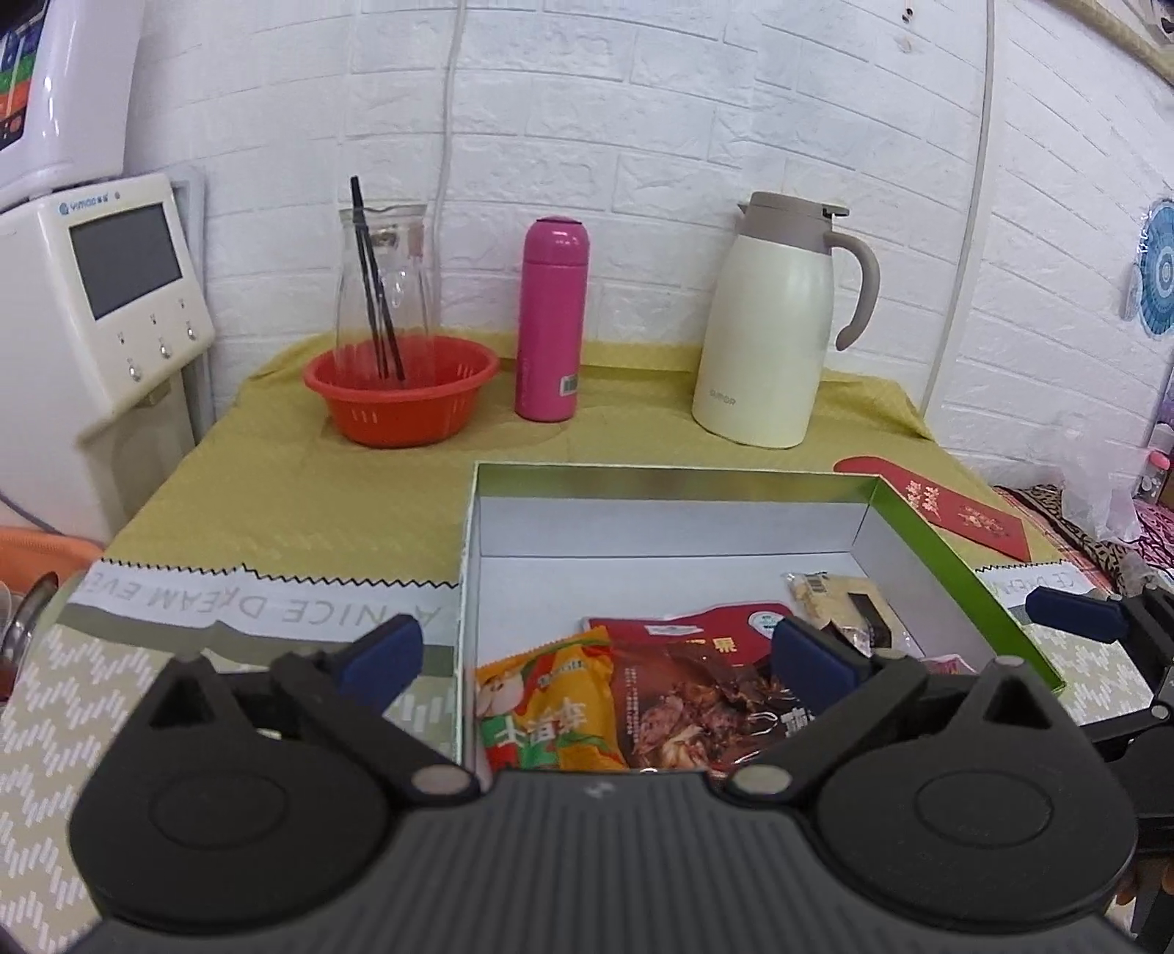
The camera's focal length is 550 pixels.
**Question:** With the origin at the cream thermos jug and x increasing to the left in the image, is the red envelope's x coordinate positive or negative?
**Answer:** Negative.

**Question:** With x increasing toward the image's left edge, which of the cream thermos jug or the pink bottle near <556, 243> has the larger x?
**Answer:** The pink bottle.

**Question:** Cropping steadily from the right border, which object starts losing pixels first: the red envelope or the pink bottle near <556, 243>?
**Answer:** The red envelope.

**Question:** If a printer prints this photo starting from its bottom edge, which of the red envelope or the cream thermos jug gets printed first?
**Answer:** The red envelope.

